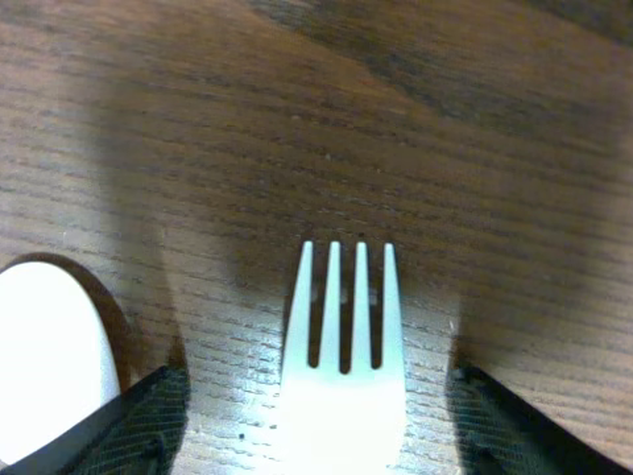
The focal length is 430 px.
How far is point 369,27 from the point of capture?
2.77 inches

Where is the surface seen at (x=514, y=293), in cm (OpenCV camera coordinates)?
(4.1, 1.1, 8.7)

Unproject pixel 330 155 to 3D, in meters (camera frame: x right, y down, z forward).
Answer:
(0.002, -0.015, 0.078)

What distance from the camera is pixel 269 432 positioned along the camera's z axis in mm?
100

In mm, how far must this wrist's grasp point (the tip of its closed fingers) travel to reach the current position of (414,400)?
24

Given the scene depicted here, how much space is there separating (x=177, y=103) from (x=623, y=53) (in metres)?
0.076

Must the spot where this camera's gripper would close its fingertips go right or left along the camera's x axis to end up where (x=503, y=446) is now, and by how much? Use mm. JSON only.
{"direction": "right", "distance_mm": 32}

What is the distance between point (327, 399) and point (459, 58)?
6.6 cm

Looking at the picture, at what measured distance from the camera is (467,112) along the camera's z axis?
75 mm

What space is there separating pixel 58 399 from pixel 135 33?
7.2cm

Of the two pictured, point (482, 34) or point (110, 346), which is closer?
point (482, 34)

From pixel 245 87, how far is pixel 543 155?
2.15 inches

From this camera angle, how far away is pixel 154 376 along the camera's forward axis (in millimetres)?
84

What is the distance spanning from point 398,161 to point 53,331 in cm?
7.4

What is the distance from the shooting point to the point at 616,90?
2.90 inches

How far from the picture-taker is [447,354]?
93 mm

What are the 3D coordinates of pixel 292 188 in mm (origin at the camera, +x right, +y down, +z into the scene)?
(-5, -9, 80)

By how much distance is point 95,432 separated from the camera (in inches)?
2.48

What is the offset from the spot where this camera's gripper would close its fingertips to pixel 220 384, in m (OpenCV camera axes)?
(-0.020, -0.001, 0.001)

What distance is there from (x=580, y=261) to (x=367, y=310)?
44mm

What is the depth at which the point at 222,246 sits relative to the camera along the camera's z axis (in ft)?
0.276

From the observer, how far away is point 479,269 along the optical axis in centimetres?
8.5

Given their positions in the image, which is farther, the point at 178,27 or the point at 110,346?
the point at 110,346
